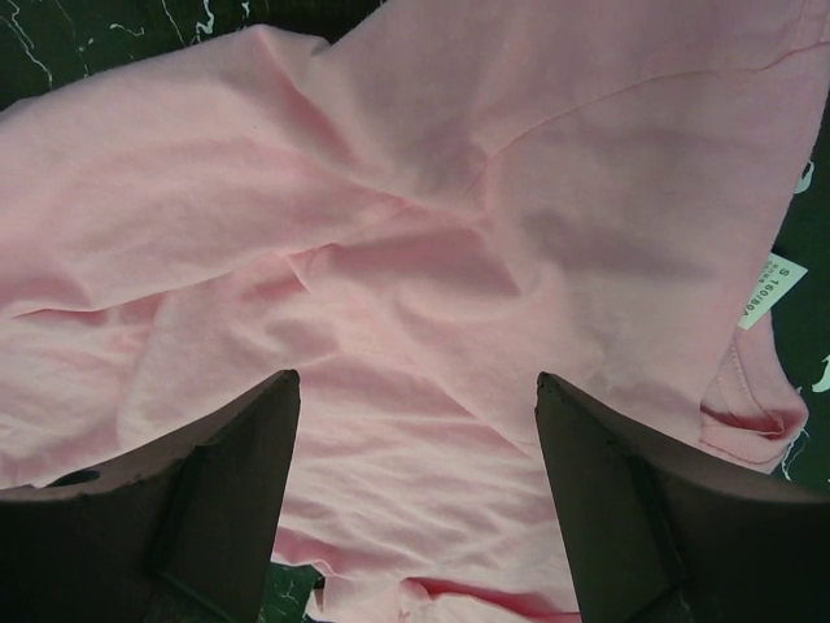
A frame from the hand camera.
Query: The white label at (769, 292), left or right of the fingertips, and how much?
(A) 0.14 m to the left
(B) 0.14 m to the right
Result: (B) 0.14 m to the right
Query: How far forward of the tool tip is the white label at (769, 292), along the tool axis?
(A) 0.05 m
(B) 0.03 m
(C) 0.01 m
(D) 0.02 m
Result: (A) 0.05 m
